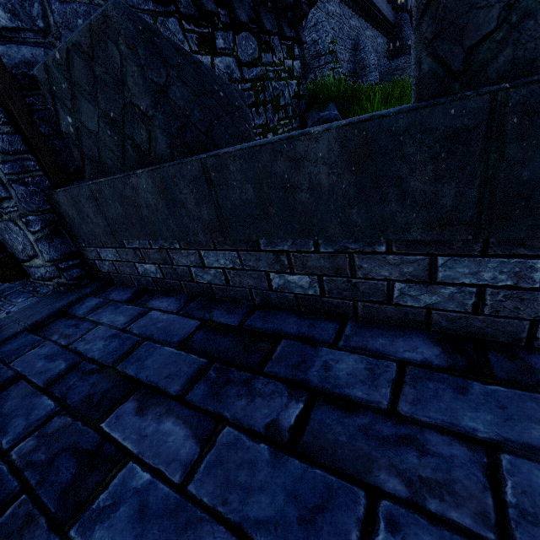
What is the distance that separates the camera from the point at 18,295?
325cm

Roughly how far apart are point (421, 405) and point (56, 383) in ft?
6.79

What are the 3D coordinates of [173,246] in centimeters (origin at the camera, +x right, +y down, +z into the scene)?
(-77, -18, 215)

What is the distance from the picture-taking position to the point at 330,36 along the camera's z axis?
13742mm

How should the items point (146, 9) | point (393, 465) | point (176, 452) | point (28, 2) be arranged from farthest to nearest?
point (146, 9)
point (28, 2)
point (176, 452)
point (393, 465)

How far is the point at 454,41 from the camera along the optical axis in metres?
1.05

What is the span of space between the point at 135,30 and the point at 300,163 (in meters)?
1.55

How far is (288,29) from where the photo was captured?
6793 mm

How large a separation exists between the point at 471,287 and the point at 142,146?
2.39m

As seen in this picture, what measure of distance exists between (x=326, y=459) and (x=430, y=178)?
115 cm

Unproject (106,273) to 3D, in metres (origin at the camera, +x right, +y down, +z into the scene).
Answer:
(-1.81, 0.04, 3.00)

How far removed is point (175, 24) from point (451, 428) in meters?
5.89

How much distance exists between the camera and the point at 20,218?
2.69 m

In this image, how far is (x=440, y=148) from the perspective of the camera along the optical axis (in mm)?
1014

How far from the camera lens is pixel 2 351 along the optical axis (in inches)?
86.4

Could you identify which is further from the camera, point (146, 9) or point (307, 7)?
point (307, 7)

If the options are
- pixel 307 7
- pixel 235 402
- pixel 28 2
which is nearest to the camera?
pixel 235 402

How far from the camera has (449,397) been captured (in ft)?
3.52

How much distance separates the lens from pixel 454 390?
3.59 ft

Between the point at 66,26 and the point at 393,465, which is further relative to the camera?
the point at 66,26

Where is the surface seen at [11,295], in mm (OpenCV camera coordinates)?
(-3173, 316, 3312)

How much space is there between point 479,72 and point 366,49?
87.6ft

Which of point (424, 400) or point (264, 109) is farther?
point (264, 109)
